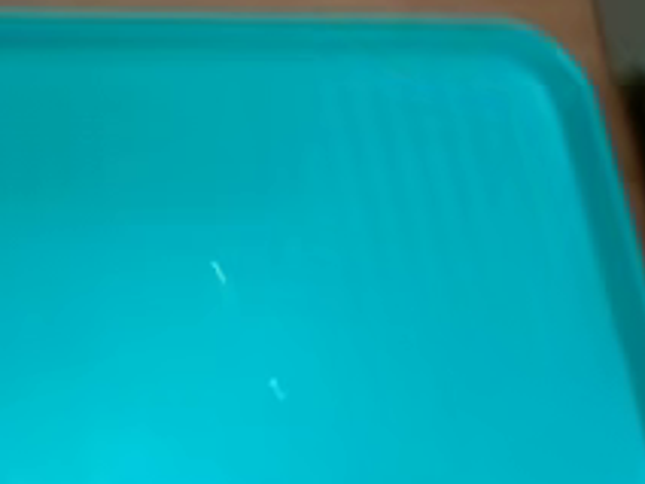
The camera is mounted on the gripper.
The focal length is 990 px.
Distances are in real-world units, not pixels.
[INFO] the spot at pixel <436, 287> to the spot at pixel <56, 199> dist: 193 mm
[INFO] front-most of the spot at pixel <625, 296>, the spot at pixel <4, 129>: The spot at pixel <4, 129>
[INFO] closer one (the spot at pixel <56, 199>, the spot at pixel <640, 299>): The spot at pixel <56, 199>
